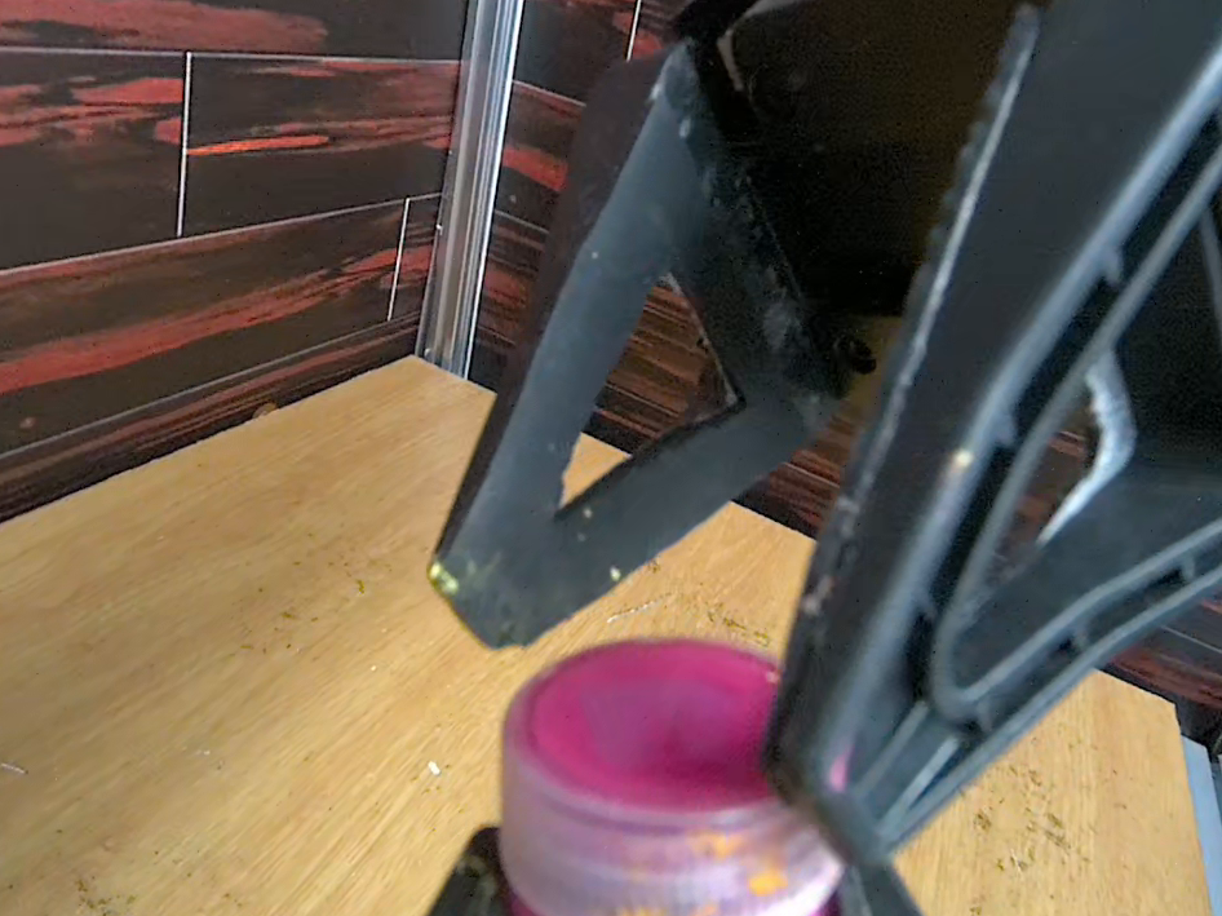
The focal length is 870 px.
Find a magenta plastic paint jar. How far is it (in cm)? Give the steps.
Pixel: (669, 872)
Edge pixels: (510, 887), (835, 887)
Span in pixels = 835 - 510 = 325 px
True span ≈ 2.7 cm
Distance from the camera = focal length × true span / span in pixels = 870 × 2.7 / 325 = 7.2 cm
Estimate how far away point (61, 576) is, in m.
0.482
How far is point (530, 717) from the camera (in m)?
0.078
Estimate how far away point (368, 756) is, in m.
0.429
